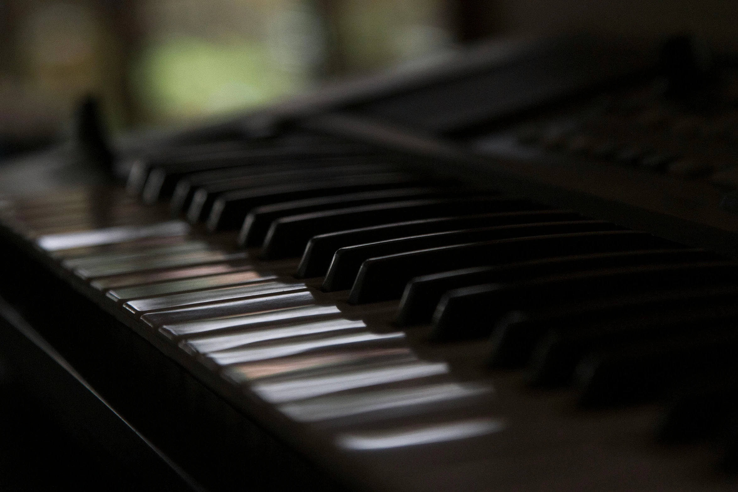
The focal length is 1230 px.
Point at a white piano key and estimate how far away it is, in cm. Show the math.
Pixel: (379, 400)
Endpoints: (283, 412), (491, 387)
Span in the image = √((491 − 283)² + (412 − 387)²) = 209 px
Real span ≈ 4.0 cm
Depth = focal length × real span ÷ span in the image = 1230 × 4.0 ÷ 209 = 23.5 cm
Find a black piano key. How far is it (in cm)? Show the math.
Pixel: (429, 264)
Endpoints: (355, 282), (665, 242)
Span in the image = √((665 − 355)² + (282 − 242)²) = 313 px
Real span ≈ 7.5 cm
Depth = focal length × real span ÷ span in the image = 1230 × 7.5 ÷ 313 = 29.5 cm
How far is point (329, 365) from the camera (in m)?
0.25
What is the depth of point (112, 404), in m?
0.34
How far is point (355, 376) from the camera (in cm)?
24.5
